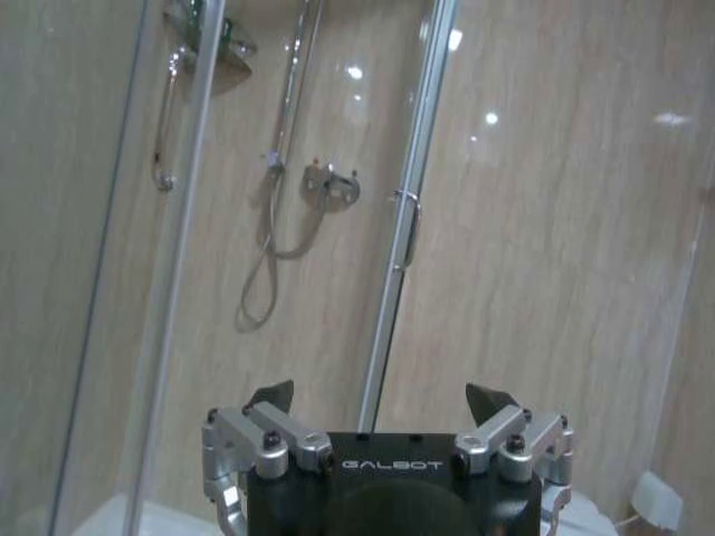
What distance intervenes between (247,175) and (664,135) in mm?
1589

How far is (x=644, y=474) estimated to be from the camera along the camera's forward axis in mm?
1355

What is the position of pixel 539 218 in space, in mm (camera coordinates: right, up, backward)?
(674, 145, -1394)

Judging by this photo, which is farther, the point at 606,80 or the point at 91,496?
the point at 606,80

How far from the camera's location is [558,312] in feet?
4.599

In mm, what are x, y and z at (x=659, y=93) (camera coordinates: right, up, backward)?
(1125, 499, -1380)

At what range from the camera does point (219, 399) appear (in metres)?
1.369

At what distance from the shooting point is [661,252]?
4.591 feet

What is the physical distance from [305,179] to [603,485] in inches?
57.25

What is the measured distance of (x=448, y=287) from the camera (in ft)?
4.567

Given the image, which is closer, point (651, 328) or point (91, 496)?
point (91, 496)

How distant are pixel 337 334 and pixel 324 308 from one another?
0.291 ft

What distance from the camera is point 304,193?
1.373m

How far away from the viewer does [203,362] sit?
1.365m

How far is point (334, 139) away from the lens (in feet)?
4.517

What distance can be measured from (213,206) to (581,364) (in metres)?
1.480

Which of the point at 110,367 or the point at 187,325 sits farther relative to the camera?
the point at 187,325

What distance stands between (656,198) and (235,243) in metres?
1.614

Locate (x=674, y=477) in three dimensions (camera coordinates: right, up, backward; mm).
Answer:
(1116, -565, -1302)

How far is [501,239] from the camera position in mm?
1394

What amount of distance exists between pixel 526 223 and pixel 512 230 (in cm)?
5.9
